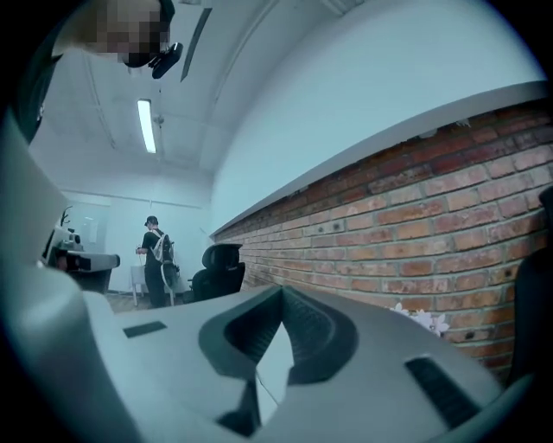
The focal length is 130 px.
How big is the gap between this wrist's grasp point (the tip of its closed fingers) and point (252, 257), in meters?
1.158

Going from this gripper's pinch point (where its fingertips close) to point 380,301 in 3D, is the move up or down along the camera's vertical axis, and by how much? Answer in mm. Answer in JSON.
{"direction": "down", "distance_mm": 239}

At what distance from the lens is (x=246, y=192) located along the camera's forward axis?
3.559 feet

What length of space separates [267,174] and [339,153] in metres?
0.501

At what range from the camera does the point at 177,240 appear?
2643 mm

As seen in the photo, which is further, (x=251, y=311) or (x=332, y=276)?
(x=332, y=276)

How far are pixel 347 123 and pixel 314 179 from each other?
0.282 metres

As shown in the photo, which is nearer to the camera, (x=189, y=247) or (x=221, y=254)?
(x=221, y=254)

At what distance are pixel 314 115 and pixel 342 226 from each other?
53.2cm

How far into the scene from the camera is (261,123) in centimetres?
104.4

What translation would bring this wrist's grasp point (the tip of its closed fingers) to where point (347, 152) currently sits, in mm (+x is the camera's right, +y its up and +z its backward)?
(245, 291, -293)

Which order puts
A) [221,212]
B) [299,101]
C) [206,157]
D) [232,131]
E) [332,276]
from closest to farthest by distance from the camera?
[332,276], [299,101], [221,212], [232,131], [206,157]

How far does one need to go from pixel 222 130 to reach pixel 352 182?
8.578 ft

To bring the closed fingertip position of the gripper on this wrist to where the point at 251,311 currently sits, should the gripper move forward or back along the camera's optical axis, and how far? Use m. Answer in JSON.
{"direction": "back", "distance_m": 0.036}

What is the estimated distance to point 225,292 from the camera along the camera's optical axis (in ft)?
2.674

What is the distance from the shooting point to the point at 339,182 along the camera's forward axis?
21.84 inches

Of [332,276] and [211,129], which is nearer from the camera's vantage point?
[332,276]

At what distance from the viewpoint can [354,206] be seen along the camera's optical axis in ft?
1.606

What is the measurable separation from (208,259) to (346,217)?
0.797 m

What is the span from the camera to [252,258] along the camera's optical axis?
3.911 feet

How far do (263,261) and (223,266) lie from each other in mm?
329

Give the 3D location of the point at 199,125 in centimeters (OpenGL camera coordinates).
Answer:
(-155.4, 181.3, -191.5)

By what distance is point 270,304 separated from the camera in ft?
0.298

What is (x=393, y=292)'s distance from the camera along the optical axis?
1.063 feet

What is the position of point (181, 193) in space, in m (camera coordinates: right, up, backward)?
(-2.593, 0.698, -2.902)

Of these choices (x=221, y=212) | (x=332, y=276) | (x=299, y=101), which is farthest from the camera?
(x=221, y=212)

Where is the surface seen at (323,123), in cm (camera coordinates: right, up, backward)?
(18.4, 41.3, -46.6)
